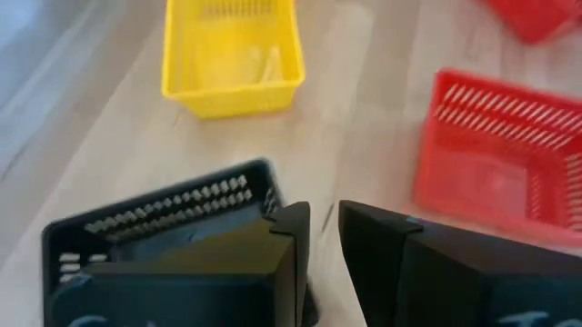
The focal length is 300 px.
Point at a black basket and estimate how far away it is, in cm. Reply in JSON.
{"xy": [148, 225], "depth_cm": 22.5}
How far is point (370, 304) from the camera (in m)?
0.08
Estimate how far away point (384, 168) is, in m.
0.27
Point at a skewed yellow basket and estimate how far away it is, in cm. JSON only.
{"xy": [233, 71], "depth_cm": 29.6}
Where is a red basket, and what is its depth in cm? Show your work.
Position in the image: (500, 172)
Edges: (493, 225), (526, 89)
Size in pixels = √((526 - 493)² + (225 - 89)²) = 140 px
True size ≈ 11.5 cm
Depth = focal length · true size / size in pixels = 300 · 11.5 / 140 = 24.6 cm
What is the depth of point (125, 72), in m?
0.29
